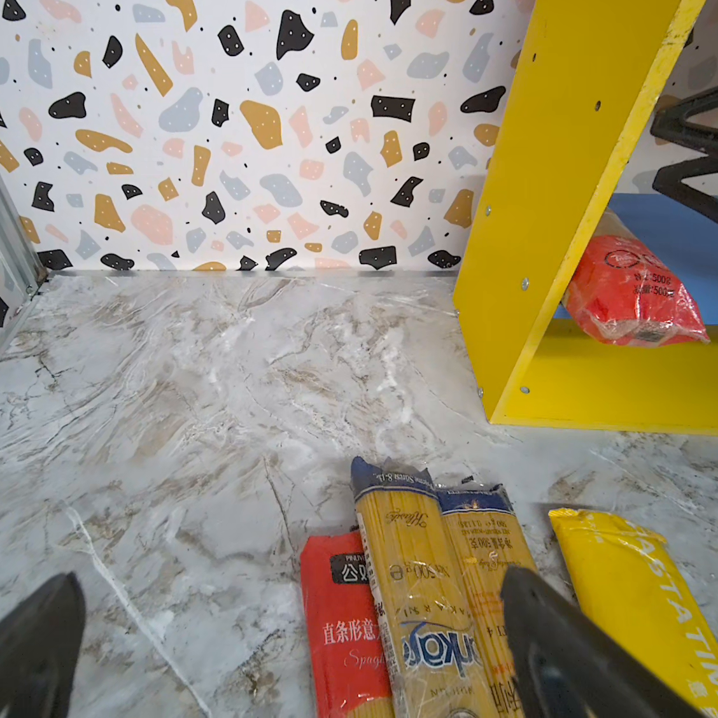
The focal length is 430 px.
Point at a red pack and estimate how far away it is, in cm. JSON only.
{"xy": [339, 608], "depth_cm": 29.8}
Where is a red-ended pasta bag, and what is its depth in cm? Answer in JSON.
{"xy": [632, 305], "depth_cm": 28.6}
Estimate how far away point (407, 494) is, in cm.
33.6
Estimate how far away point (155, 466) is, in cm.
41.3
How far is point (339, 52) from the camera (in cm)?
48.3
